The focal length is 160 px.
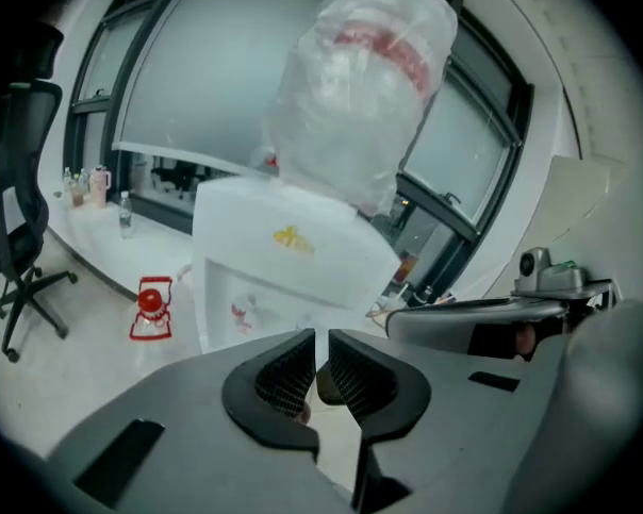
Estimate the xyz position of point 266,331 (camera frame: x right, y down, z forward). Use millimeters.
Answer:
(-117, 162, 319)

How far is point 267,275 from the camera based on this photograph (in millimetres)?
212

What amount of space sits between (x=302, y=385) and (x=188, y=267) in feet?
2.360

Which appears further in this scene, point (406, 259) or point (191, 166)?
point (406, 259)

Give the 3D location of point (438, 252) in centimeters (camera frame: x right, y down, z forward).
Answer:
(97.2, -2.9, 117.8)

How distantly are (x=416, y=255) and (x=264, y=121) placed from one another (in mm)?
1392

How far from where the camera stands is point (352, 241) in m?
0.195

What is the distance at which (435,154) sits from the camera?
674mm

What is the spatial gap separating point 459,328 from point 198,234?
0.913ft

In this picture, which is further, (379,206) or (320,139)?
(379,206)

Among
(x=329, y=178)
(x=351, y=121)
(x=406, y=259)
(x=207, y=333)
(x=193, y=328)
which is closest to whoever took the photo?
(x=351, y=121)

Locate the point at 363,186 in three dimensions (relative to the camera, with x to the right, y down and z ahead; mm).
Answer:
(71, -117, 251)

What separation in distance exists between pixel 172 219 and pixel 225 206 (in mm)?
922

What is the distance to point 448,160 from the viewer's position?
68.7 centimetres

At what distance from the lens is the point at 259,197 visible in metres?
0.178

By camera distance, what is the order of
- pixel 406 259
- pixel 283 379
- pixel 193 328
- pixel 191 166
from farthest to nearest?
1. pixel 406 259
2. pixel 191 166
3. pixel 193 328
4. pixel 283 379

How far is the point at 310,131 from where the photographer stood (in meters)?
0.174

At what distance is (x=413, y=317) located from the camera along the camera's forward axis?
0.088 m

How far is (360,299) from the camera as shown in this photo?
241 millimetres

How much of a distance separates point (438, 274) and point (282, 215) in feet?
4.558

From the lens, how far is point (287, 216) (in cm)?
17.9

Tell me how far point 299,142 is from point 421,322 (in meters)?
0.234

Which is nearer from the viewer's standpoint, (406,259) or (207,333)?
(207,333)
